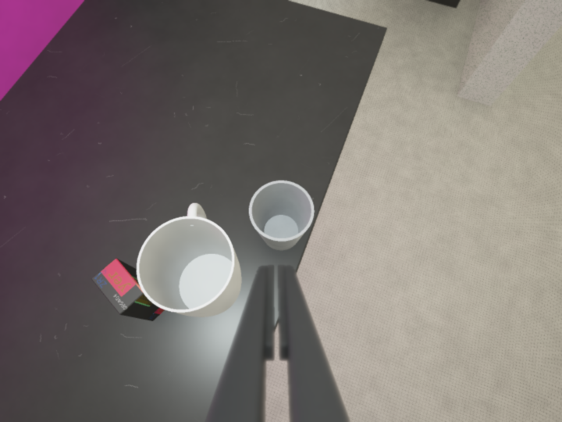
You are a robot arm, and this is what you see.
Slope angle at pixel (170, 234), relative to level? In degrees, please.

About 90 degrees.

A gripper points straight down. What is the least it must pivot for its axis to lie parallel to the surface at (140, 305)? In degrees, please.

About 0 degrees.

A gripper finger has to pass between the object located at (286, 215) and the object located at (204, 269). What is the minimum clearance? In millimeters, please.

About 33 mm.

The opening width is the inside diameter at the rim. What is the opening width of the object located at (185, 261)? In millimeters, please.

About 89 mm.

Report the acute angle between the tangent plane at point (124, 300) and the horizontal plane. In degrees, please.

About 0 degrees.

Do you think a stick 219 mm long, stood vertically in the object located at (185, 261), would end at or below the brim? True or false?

False.

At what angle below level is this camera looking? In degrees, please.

About 69 degrees.

